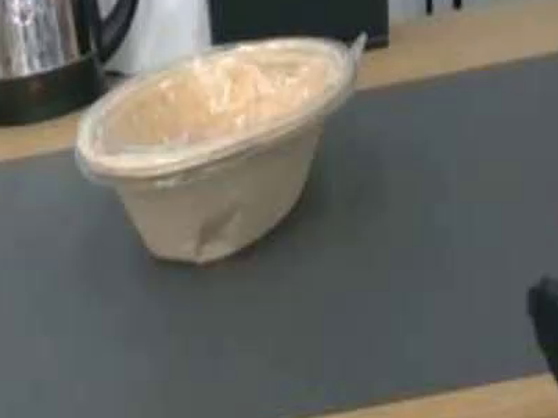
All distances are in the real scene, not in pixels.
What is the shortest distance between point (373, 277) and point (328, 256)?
31mm

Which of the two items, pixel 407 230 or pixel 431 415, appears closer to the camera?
pixel 431 415

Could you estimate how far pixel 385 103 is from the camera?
596mm

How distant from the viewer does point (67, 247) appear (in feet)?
1.36

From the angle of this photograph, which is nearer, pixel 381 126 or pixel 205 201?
pixel 205 201

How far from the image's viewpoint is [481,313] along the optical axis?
301 millimetres

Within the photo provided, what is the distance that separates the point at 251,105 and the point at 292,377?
0.22 meters

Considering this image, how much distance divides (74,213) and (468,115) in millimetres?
301

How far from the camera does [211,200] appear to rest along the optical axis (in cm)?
34.3

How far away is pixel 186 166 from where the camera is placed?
316 millimetres

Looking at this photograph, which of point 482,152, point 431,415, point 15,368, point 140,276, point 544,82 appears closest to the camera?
point 431,415

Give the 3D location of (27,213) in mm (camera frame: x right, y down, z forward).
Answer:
(-187, 3, 480)

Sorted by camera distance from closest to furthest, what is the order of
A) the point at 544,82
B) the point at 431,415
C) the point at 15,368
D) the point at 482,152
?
the point at 431,415 < the point at 15,368 < the point at 482,152 < the point at 544,82

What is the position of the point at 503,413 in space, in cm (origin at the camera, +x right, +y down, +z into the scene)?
(7.7, 5.4, 24.2)

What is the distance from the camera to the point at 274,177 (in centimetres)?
35.5

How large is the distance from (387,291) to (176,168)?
0.11 meters

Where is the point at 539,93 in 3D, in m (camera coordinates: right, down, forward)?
(0.200, -0.066, 0.557)

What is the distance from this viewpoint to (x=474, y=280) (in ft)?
1.06

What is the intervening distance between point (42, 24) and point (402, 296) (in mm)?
525

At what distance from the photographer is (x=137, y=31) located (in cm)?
86.3

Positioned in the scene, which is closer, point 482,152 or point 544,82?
point 482,152

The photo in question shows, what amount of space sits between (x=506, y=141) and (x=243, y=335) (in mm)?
251

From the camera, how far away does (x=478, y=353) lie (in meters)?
0.28
